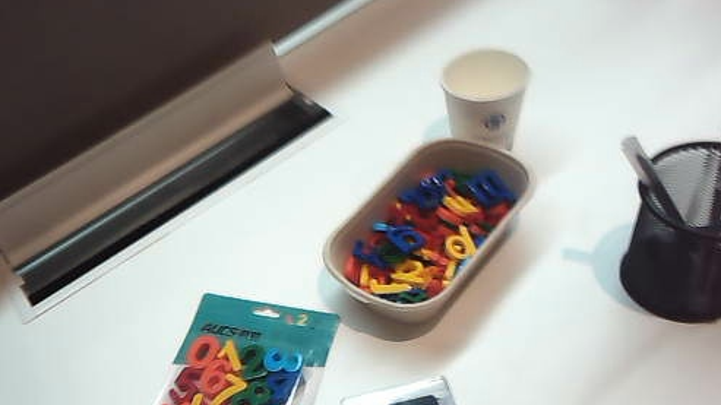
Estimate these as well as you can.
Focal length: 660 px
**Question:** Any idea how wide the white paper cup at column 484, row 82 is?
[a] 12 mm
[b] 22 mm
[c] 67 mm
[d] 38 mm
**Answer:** [c]

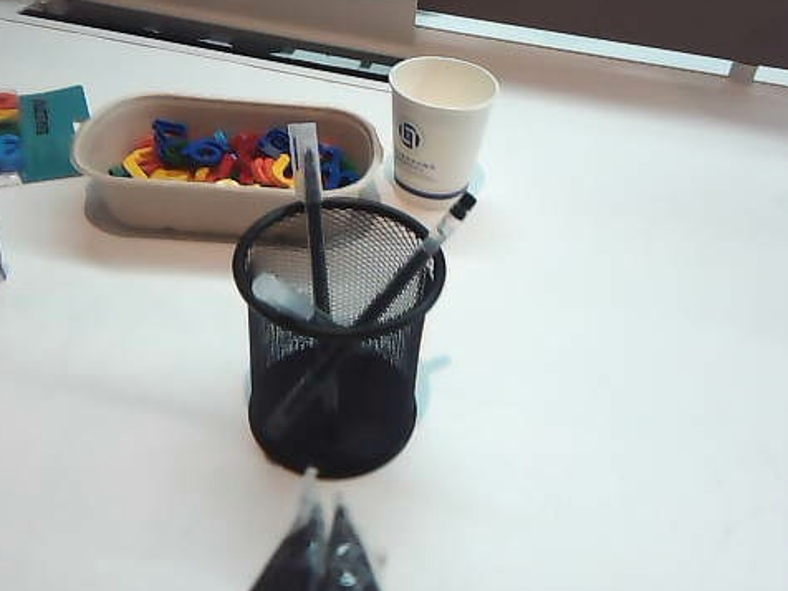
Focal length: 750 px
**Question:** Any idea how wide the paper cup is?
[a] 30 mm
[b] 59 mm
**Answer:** [b]

